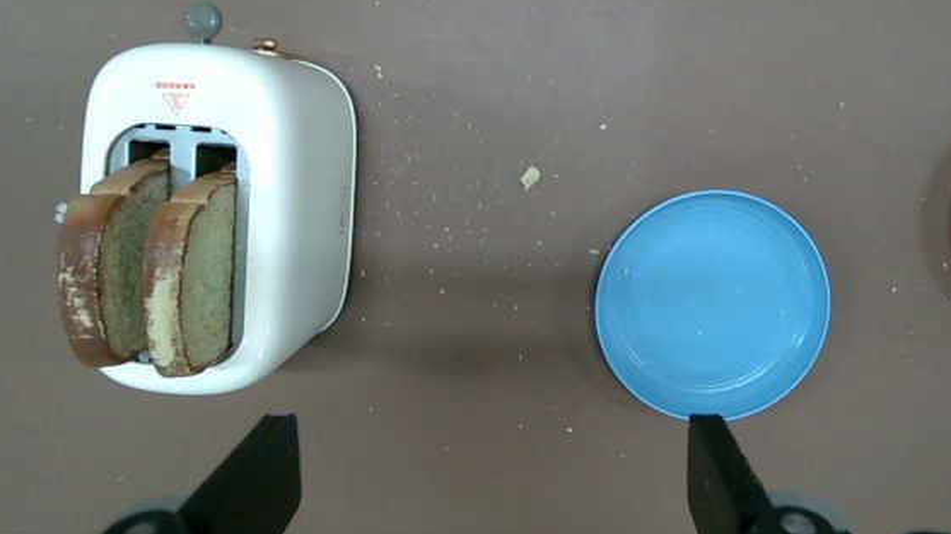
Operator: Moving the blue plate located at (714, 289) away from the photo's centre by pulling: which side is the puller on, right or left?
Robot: Right.
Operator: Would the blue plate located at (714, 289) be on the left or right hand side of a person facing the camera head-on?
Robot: Left.
